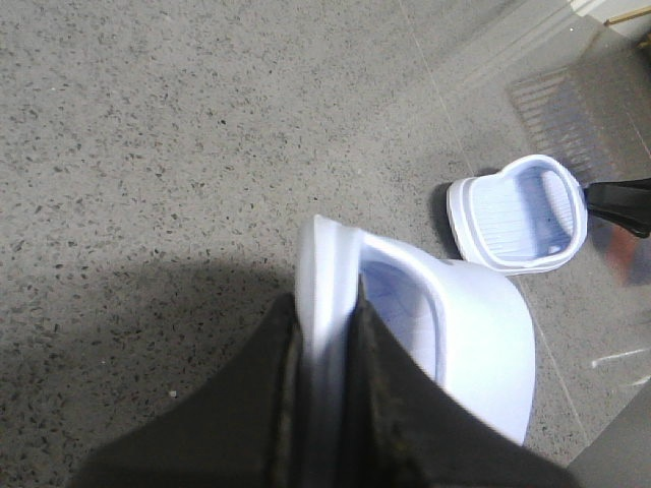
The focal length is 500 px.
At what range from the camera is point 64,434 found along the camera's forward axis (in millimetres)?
181

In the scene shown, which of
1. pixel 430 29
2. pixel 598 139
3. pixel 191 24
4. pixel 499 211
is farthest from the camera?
pixel 598 139

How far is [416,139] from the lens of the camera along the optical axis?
1.385ft

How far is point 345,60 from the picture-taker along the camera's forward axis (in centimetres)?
40.2

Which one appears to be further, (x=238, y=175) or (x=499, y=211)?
(x=499, y=211)

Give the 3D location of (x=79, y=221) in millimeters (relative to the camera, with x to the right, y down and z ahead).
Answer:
(-106, 0, 215)

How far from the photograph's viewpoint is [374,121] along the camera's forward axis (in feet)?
1.29

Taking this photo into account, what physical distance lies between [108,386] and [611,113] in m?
0.93

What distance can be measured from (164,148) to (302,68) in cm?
14.3

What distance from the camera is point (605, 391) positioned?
0.45 m

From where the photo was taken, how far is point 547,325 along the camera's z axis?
43.4 centimetres

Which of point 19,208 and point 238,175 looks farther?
point 238,175

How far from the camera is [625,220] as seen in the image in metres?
0.52

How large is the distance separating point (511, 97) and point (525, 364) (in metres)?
0.50

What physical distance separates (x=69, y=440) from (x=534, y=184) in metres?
0.41

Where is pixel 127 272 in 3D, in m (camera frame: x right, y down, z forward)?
(-0.087, 0.023, 0.220)

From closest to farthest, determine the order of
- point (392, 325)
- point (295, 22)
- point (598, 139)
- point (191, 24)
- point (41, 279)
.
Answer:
point (392, 325) < point (41, 279) < point (191, 24) < point (295, 22) < point (598, 139)

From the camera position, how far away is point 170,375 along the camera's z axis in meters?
0.21

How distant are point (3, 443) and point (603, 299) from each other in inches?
21.38

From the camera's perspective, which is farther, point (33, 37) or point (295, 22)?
point (295, 22)

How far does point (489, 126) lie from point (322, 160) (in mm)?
266

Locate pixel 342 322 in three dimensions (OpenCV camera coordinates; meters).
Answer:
(0.004, 0.024, 0.117)

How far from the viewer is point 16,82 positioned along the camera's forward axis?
222 millimetres
